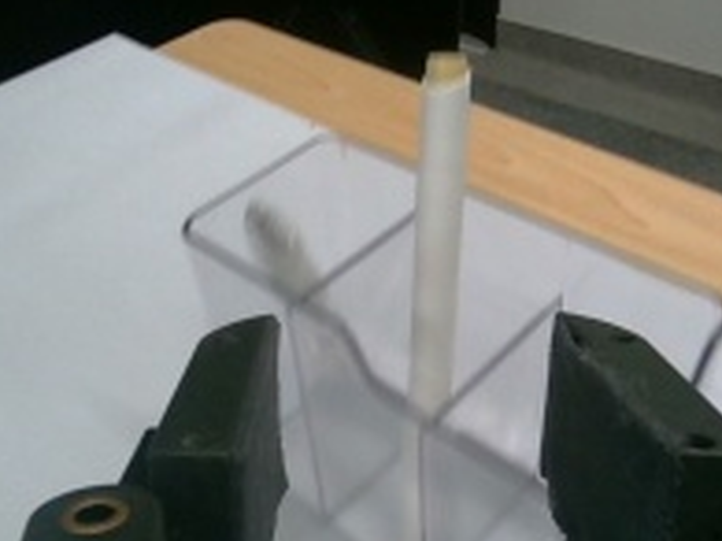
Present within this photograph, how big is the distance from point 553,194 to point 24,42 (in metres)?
0.815

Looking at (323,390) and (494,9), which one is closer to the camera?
(323,390)

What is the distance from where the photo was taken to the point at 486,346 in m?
0.246

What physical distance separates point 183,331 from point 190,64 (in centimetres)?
29.2

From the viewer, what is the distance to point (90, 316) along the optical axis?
0.343 m

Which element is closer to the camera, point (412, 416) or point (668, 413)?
point (668, 413)

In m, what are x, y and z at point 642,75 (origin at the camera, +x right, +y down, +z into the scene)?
(0.580, -0.398, 1.710)

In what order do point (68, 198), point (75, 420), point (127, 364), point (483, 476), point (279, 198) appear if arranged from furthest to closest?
point (68, 198) → point (127, 364) → point (75, 420) → point (279, 198) → point (483, 476)

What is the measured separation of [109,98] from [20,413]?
0.248 metres

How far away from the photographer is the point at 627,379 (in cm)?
8.4

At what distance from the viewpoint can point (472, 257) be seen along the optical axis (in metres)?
0.233

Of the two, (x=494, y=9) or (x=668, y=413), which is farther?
(x=494, y=9)

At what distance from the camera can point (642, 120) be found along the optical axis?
1662 millimetres

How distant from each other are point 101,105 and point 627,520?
0.462 metres

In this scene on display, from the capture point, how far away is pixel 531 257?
219 millimetres

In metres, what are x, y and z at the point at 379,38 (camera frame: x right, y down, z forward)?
(0.032, -0.420, 1.511)

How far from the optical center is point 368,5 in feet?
4.868

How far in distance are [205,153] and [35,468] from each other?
208mm

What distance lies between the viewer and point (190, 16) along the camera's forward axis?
4.149 ft

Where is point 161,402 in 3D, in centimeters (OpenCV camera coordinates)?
(-7.6, 5.0, 30.3)

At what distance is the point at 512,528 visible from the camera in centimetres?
17.9

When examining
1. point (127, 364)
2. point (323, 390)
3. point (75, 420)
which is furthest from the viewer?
point (127, 364)

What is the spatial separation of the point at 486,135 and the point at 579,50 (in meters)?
1.418
